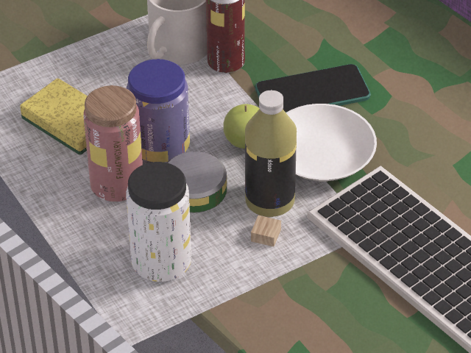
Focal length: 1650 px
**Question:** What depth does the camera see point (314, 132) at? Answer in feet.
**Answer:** 7.3 ft

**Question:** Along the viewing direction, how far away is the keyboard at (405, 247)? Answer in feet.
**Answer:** 6.8 ft

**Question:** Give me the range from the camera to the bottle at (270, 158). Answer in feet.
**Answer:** 6.7 ft

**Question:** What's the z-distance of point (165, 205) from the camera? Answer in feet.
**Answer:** 6.4 ft

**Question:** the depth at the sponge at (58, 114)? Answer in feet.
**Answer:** 7.3 ft

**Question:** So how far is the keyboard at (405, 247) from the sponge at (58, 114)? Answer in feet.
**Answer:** 1.7 ft

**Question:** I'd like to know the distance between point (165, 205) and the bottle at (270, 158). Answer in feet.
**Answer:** 0.6 ft

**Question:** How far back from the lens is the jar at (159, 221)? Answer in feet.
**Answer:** 6.5 ft

